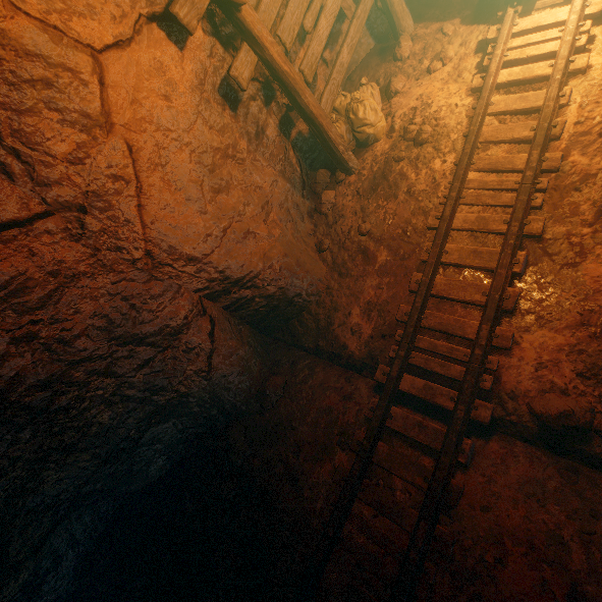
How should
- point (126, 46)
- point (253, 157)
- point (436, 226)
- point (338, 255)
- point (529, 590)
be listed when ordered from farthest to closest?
point (338, 255)
point (253, 157)
point (436, 226)
point (126, 46)
point (529, 590)

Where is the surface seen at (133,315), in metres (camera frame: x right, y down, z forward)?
(-1.73, 0.15, 3.37)

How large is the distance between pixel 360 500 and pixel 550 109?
15.2 ft

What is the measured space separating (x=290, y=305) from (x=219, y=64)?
304cm

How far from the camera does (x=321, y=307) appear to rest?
466cm

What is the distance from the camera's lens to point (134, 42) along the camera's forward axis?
2.80 metres

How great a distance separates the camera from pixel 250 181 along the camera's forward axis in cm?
430

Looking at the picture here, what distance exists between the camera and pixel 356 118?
466cm

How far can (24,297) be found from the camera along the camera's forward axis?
268cm

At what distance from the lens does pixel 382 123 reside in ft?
15.7

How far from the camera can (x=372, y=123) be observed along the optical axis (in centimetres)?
474

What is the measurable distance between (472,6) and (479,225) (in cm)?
381

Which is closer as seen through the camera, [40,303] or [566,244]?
[40,303]

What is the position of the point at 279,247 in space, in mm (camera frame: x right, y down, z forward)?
(-294, -744, 4449)

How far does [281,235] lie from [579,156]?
3.45 metres

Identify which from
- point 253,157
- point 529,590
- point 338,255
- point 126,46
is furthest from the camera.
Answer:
point 338,255

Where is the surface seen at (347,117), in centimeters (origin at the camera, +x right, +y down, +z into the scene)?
(71, -276, 484)

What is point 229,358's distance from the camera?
415 cm

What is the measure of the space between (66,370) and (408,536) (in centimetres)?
355

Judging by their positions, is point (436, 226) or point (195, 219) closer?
point (195, 219)

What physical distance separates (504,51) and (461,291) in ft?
10.7

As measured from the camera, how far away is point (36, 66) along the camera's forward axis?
2284 mm

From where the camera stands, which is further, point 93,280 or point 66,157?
point 93,280
